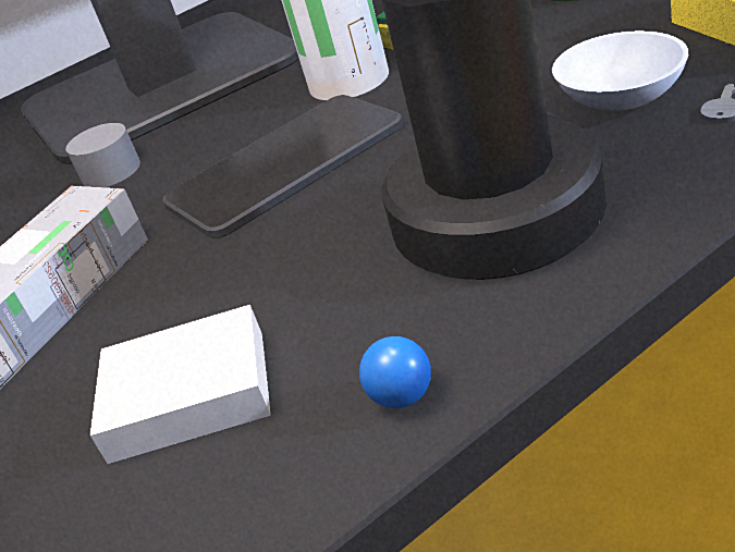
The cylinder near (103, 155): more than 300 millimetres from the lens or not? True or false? true
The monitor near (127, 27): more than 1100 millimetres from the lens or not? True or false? false
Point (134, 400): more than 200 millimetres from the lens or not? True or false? true
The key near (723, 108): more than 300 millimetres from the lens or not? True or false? true
